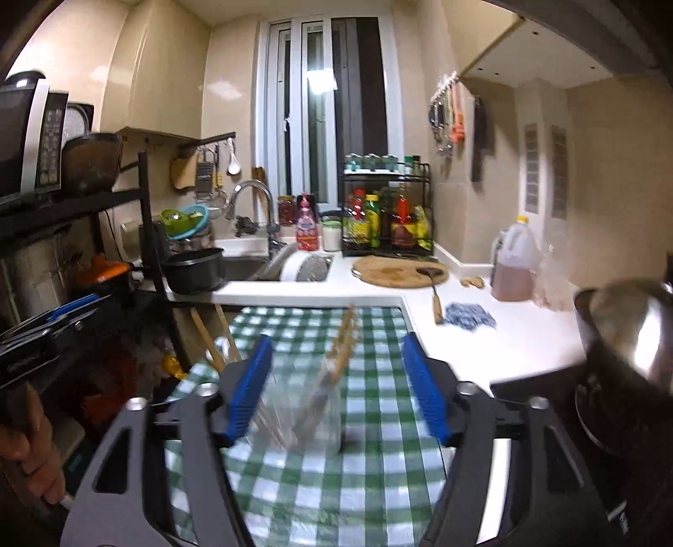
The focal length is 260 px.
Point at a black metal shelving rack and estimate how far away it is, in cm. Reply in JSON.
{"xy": [372, 181], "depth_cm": 112.3}
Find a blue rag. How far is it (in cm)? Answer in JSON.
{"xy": [466, 316], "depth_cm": 53.5}
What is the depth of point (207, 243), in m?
1.24
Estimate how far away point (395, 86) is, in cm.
105.7
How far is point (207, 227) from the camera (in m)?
1.22
